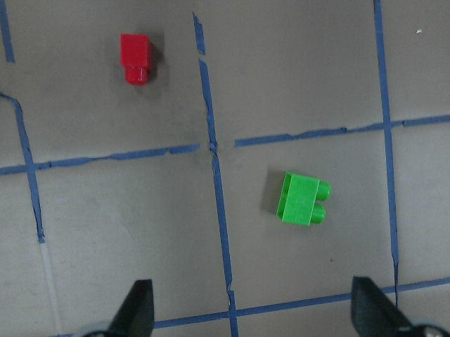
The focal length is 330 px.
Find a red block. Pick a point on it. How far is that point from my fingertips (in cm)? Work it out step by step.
Where the fingertips would meet: pixel (250, 286), depth ≈ 16.0 cm
Red block: pixel (135, 45), depth ≈ 38.3 cm
Ahead = object depth − fingertip depth = 38.3 − 16.0 = 22.3 cm
Right of the fingertips ≈ -11.8 cm
Down from the fingertips ≈ -20.1 cm
Total distance = √(ahead² + right² + down²) = √(22.3² + (-11.8)² + (-20.1)²) = 32.3 cm
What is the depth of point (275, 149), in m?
0.440
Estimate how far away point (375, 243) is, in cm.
46.4
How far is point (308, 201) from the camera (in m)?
0.417
